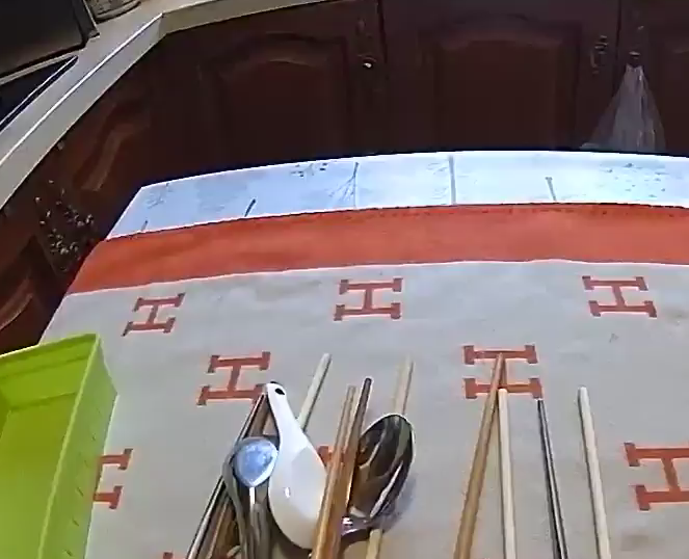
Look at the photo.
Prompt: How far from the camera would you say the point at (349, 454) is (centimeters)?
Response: Maybe 33.2 cm.

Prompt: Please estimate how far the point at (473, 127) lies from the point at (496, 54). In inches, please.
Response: Just about 5.4 in.

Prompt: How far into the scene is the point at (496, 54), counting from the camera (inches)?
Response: That's 38.0 in.

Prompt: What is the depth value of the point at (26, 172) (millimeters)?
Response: 649 mm from the camera.

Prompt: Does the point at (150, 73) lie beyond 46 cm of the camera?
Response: yes

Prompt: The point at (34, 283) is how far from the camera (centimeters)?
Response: It's 69.2 cm away.

